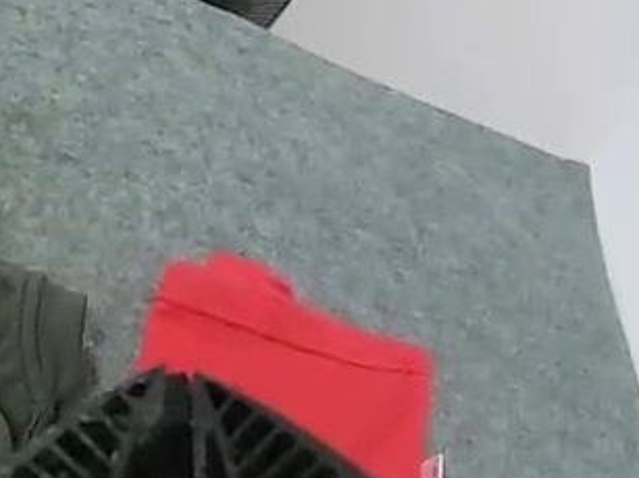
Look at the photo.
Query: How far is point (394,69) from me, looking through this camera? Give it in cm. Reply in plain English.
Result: In this image, the depth of point (394,69) is roughly 107.6 cm.
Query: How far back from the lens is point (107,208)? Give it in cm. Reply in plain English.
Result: Point (107,208) lies at roughly 47.4 cm from the camera.
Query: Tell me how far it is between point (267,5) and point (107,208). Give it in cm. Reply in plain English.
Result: The real-world distance between point (267,5) and point (107,208) is approximately 101.9 cm.
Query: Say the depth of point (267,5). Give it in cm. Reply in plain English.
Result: From the viewpoint of this photo, point (267,5) is 143.4 cm away.
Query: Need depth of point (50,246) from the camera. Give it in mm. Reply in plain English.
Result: The camera sees point (50,246) at a depth of 440 mm.
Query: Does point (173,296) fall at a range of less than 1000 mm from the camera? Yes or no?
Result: Yes
